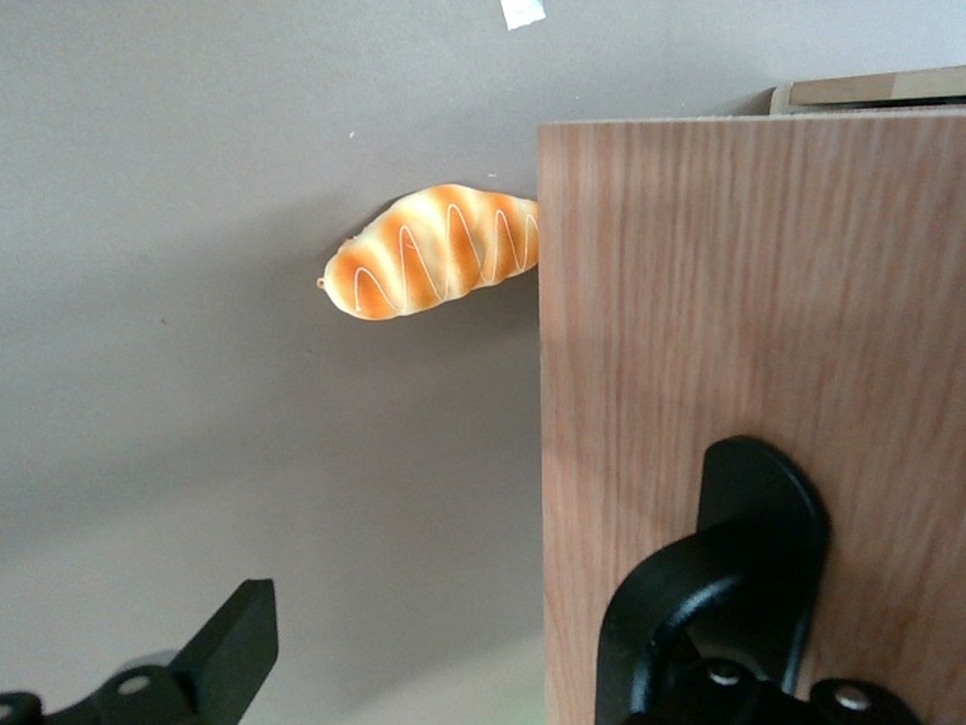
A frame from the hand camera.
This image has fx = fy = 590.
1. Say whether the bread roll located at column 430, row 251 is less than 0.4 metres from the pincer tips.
yep
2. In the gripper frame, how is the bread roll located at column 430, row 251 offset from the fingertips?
left 0.017 metres, up 0.090 metres, forward 0.162 metres
